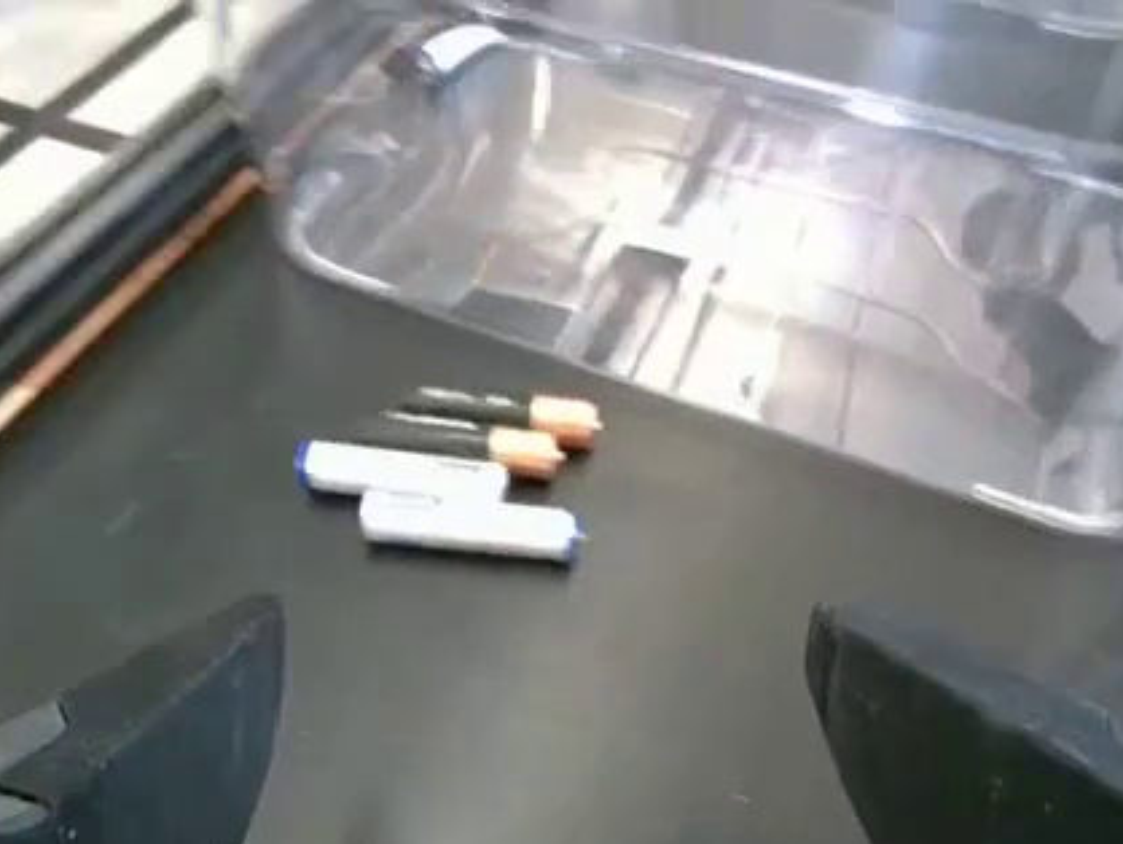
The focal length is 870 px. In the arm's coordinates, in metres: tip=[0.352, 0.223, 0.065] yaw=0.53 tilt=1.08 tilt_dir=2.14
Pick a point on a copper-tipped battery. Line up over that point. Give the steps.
Copper-tipped battery: at (557, 415)
Spot straight below the gripper: (553, 817)
Gap right in the image ≈ 0.006 m
Gap up in the image ≈ 0.085 m
Image right, in the arm's axes = (cos(yaw), sin(yaw)) = (cos(0.53), sin(0.53)) = (0.863, 0.506)
Image up, in the arm's axes = (-sin(yaw), cos(yaw)) = (-0.506, 0.863)
Move = gap right × image right + gap up × image up = 0.006 × (0.863, 0.506) + 0.085 × (-0.506, 0.863) = (-0.038, 0.076) m
Goal = tip + move = (0.352, 0.223) + (-0.038, 0.076) = (0.314, 0.299) m
Length of the move = √((-0.038)² + 0.076²) = 0.085 m
Lined up before the move (within 0.02 m)? 0.085 ≥ 0.02, so no
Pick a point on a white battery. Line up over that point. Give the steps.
White battery: at (342, 469)
Spot straight below the gripper: (553, 817)
Gap right in the image ≈ -0.041 m
Gap up in the image ≈ 0.068 m
Image right, in the arm's axes = (cos(yaw), sin(yaw)) = (cos(0.53), sin(0.53)) = (0.863, 0.506)
Image up, in the arm's axes = (-sin(yaw), cos(yaw)) = (-0.506, 0.863)
Move = gap right × image right + gap up × image up = -0.041 × (0.863, 0.506) + 0.068 × (-0.506, 0.863) = (-0.070, 0.038) m
Goal = tip + move = (0.352, 0.223) + (-0.070, 0.038) = (0.282, 0.261) m
Length of the move = √((-0.070)² + 0.038²) = 0.080 m
Lined up before the move (within 0.02 m)? 0.080 ≥ 0.02, so no
